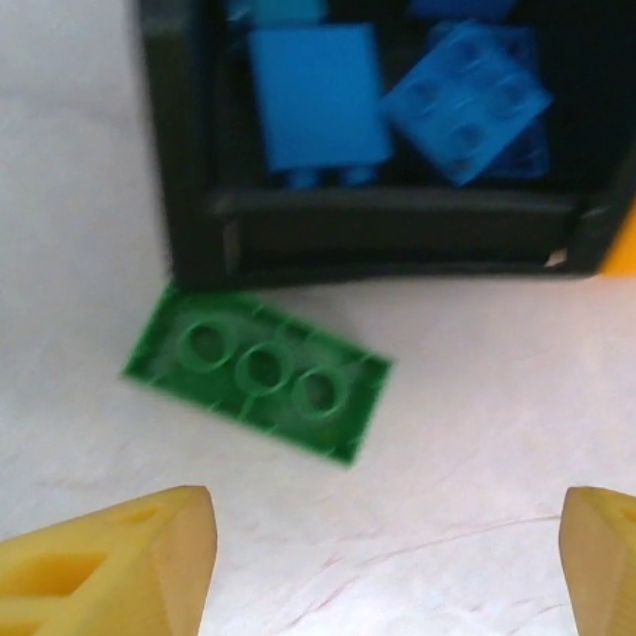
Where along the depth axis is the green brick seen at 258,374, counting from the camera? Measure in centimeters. 15.3 cm
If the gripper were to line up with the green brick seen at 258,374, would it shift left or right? Left
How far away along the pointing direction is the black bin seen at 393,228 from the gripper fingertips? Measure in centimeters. 7.1 cm
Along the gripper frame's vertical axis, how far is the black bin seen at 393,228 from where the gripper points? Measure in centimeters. 2.6 cm up
